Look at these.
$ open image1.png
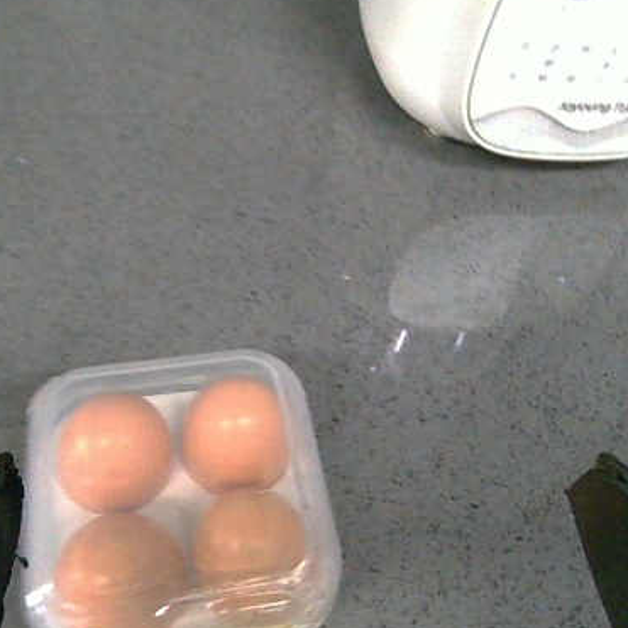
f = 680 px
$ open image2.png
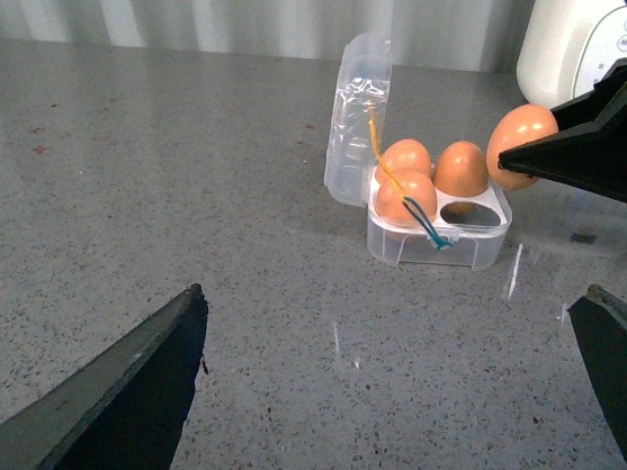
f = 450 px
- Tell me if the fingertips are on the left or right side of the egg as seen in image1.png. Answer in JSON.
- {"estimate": "right"}
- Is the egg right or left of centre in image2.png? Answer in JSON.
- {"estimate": "right"}
